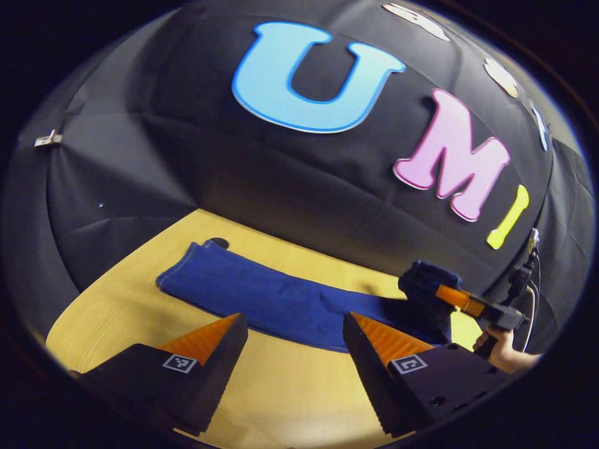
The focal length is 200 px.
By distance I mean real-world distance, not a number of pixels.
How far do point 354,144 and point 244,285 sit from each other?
42.1 cm

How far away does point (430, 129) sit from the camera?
33.8cm

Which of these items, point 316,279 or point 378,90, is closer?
point 378,90

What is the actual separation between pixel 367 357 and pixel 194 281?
14.53 inches

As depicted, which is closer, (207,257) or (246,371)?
(246,371)

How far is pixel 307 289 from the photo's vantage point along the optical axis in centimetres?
45.9

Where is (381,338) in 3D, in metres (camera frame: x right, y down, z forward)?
(0.051, 0.080, 0.097)

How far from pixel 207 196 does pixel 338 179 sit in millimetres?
376

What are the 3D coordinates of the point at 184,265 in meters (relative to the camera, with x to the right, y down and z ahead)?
(-0.249, 0.101, 0.373)

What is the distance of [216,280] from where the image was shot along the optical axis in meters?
0.382

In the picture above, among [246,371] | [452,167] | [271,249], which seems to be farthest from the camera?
[271,249]

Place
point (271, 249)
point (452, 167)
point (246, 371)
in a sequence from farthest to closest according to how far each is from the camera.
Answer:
point (271, 249) > point (452, 167) > point (246, 371)

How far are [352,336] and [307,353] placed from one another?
0.908 ft

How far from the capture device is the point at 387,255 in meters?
0.591

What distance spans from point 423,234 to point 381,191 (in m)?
0.218

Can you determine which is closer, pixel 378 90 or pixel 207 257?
pixel 378 90

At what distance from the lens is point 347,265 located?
64.4 centimetres

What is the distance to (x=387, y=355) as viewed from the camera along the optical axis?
77mm

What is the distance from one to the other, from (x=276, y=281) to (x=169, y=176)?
1.471 ft

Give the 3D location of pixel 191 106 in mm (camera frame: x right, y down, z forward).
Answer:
(-252, -319, 343)

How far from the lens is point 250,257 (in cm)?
50.7

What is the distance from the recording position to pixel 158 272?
13.01 inches

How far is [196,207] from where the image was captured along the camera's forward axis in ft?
1.919
